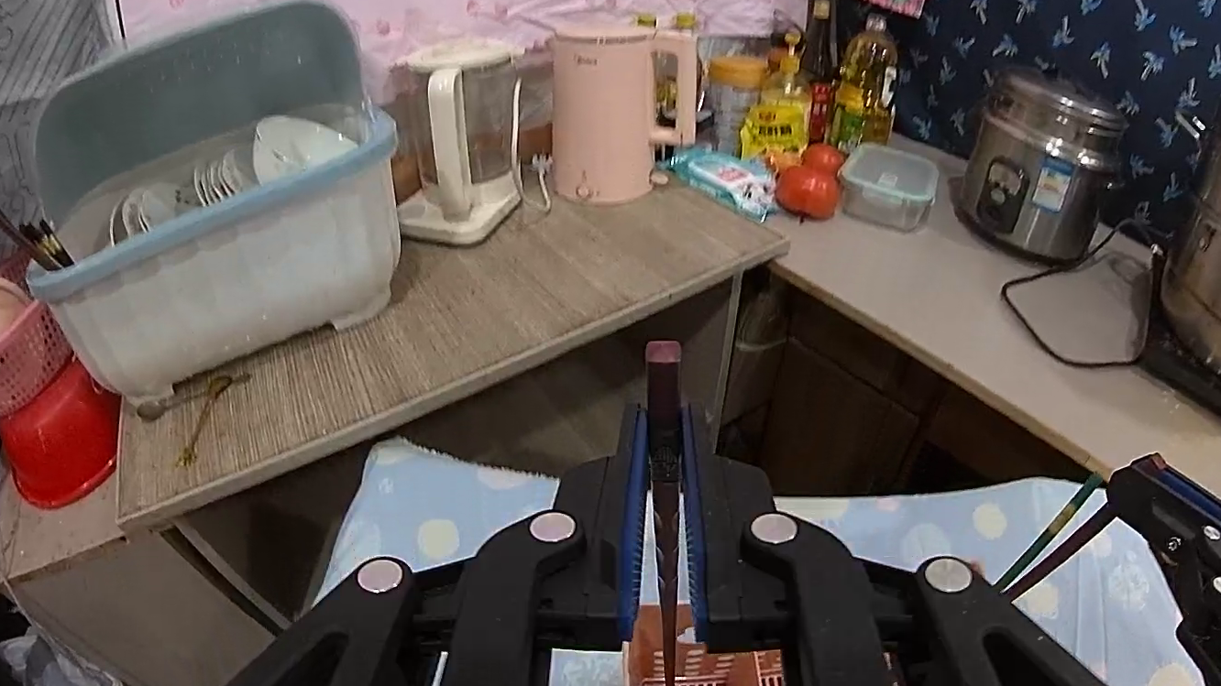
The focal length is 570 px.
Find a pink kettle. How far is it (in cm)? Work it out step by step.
Position in the image: (604, 116)
Opposite edges: (554, 113), (694, 113)
Size in the image = 694 − 554 = 140 px
Actual size ≈ 18.5 cm
Distance from the camera = focal length × actual size ÷ size in the image = 570 × 18.5 ÷ 140 = 75.3 cm
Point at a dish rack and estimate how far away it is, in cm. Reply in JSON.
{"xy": [298, 253], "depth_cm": 42.0}
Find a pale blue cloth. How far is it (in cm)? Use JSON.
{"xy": [395, 514], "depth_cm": 38.7}
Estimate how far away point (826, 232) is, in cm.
77.8
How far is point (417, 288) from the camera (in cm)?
57.5
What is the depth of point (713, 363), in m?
0.856
